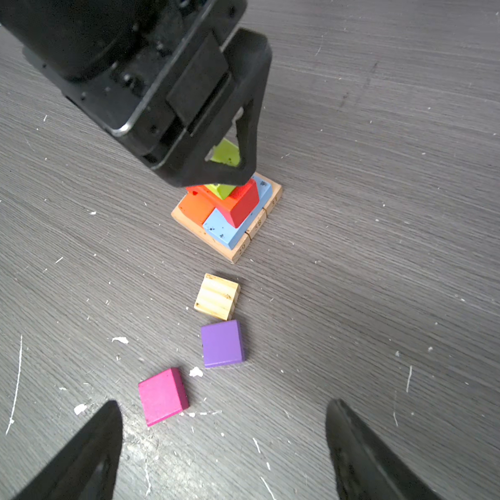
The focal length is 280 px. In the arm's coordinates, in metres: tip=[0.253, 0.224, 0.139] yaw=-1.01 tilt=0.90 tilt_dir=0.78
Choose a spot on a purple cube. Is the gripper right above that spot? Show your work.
Purple cube: pixel (221, 336)
Going straight down, the gripper lands at: (268, 392)
Error right in the image ≈ -0.032 m
Error up in the image ≈ 0.038 m
Image right, in the arm's axes = (cos(yaw), sin(yaw)) = (cos(-1.01), sin(-1.01)) = (0.532, -0.847)
Image up, in the arm's axes = (-sin(yaw), cos(yaw)) = (0.847, 0.532)
Move = error right * image right + error up * image up = -0.032 * (0.532, -0.847) + 0.038 * (0.847, 0.532) = (0.015, 0.047) m
New position = tip + move = (0.253, 0.224) + (0.015, 0.047) = (0.268, 0.271) m
Length of the move = sqrt(0.015^2 + 0.047^2) = 0.049 m
Lined up (within 0.02 m)? 0.049 >= 0.02, so no
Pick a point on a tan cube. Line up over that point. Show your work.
Tan cube: pixel (218, 296)
Going straight down, the gripper lands at: (268, 392)
Error right in the image ≈ -0.035 m
Error up in the image ≈ 0.067 m
Image right, in the arm's axes = (cos(yaw), sin(yaw)) = (cos(-1.01), sin(-1.01)) = (0.532, -0.847)
Image up, in the arm's axes = (-sin(yaw), cos(yaw)) = (0.847, 0.532)
Move = error right * image right + error up * image up = -0.035 * (0.532, -0.847) + 0.067 * (0.847, 0.532) = (0.038, 0.065) m
New position = tip + move = (0.253, 0.224) + (0.038, 0.065) = (0.291, 0.289) m
Length of the move = sqrt(0.038^2 + 0.065^2) = 0.075 m
Already lined up (within 0.02 m)? 0.075 >= 0.02, so no
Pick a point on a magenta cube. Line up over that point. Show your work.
Magenta cube: pixel (162, 393)
Going straight down, the gripper lands at: (268, 392)
Error right in the image ≈ -0.078 m
Error up in the image ≈ 0.000 m
Image right, in the arm's axes = (cos(yaw), sin(yaw)) = (cos(-1.01), sin(-1.01)) = (0.532, -0.847)
Image up, in the arm's axes = (-sin(yaw), cos(yaw)) = (0.847, 0.532)
Move = error right * image right + error up * image up = -0.078 * (0.532, -0.847) + 0.000 * (0.847, 0.532) = (-0.041, 0.066) m
New position = tip + move = (0.253, 0.224) + (-0.041, 0.066) = (0.212, 0.290) m
Length of the move = sqrt((-0.041)^2 + 0.066^2) = 0.078 m
Already lined up (within 0.02 m)? 0.078 >= 0.02, so no
